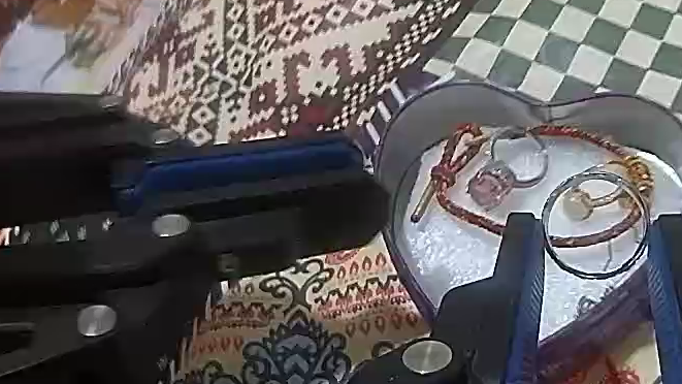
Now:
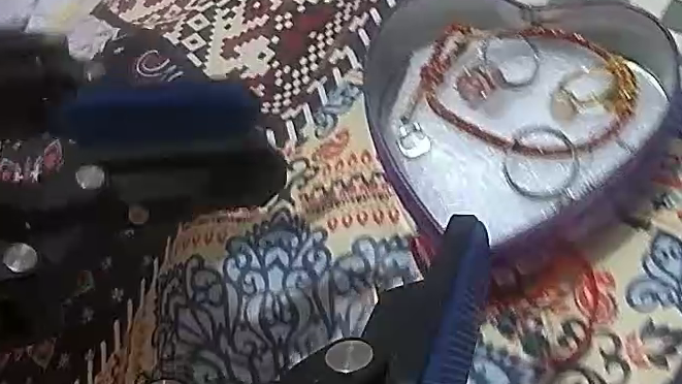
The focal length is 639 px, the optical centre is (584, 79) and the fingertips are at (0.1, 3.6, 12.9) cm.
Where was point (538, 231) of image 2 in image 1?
[559, 334]
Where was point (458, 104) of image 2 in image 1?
[471, 207]
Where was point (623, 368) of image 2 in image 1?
out of view
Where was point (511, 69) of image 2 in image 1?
[522, 167]
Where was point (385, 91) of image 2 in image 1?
[396, 192]
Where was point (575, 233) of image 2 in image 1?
[598, 334]
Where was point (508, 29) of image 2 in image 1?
[517, 127]
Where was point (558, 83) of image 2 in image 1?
[571, 180]
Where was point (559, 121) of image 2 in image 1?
[575, 220]
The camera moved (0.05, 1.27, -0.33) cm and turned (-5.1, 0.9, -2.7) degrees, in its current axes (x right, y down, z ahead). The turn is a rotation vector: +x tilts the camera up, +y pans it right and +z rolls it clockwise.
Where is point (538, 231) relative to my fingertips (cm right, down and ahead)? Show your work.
Same point in image 1: (559, 334)
Lens distortion: too large to triangulate
Depth by eye ≈ 16.2 cm
Right of the camera = (x - centre x) * depth / focal length = (538 - 584) * 16.2 / 639 = -1.2 cm
Down from the camera = (y - centre y) * depth / focal length = (231 - 79) * 16.2 / 639 = 3.9 cm
From the fingertips = (right, down, depth) - fingertips = (-1.2, 3.9, 16.2) - (0.1, 3.6, 12.9) = (-1.3, 0.3, 3.3) cm
Between the fingers? no
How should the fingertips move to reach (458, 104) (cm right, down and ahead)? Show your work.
Same point in image 1: (471, 207)
Lens distortion: too large to triangulate
Depth by eye ≈ 19.6 cm
Right of the camera = (x - centre x) * depth / focal length = (458 - 584) * 19.6 / 639 = -3.9 cm
Down from the camera = (y - centre y) * depth / focal length = (104 - 79) * 19.6 / 639 = 0.8 cm
From the fingertips = (right, down, depth) - fingertips = (-3.9, 0.8, 19.6) - (0.1, 3.6, 12.9) = (-4.0, -2.8, 6.7) cm
Between the fingers? no
